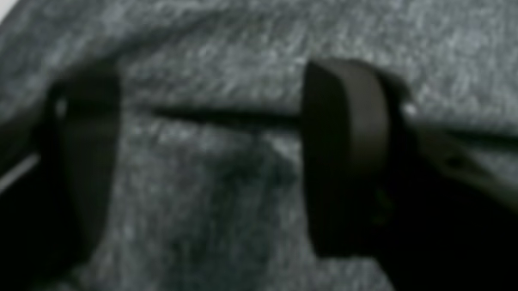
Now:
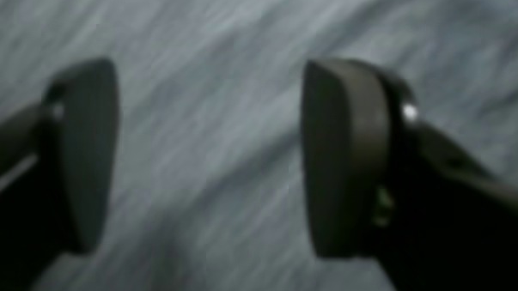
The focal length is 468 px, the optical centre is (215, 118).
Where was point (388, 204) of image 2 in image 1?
on the gripper
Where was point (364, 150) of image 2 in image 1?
on the gripper
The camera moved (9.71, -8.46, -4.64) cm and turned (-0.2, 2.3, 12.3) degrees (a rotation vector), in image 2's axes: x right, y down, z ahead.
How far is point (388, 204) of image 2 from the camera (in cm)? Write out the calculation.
Same point in image 1: it moves with the camera, so can't triangulate
Depth: about 8.4 cm
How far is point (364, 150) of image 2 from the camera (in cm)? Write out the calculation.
Same point in image 1: it moves with the camera, so can't triangulate
Depth: about 8.1 cm
